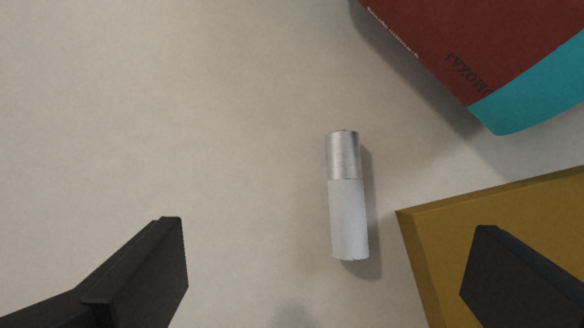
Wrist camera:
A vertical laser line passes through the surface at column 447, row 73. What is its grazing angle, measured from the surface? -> approximately 4°
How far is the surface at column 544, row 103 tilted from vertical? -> approximately 30°
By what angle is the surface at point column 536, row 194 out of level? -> approximately 0°
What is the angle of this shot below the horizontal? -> approximately 83°
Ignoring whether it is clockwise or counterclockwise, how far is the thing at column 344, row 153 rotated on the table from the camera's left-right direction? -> approximately 87°
